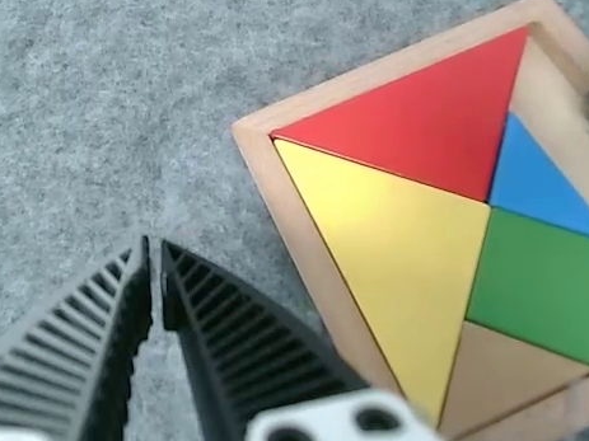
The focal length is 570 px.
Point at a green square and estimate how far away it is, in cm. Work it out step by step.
Location: (548, 285)
Endpoints: (530, 342), (565, 229)
Apparent size = √((565 - 530)² + (342 - 229)²) = 118 px
Physical size ≈ 3.6 cm
Depth = focal length · physical size / apparent size = 570 · 3.6 / 118 = 17.4 cm
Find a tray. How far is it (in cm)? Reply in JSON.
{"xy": [384, 76], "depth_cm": 20.4}
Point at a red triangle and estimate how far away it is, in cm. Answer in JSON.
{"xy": [422, 125], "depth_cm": 19.5}
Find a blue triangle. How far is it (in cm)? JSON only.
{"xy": [536, 184], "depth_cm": 18.2}
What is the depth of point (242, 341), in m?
0.094
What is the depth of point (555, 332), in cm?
16.4
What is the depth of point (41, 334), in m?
0.093
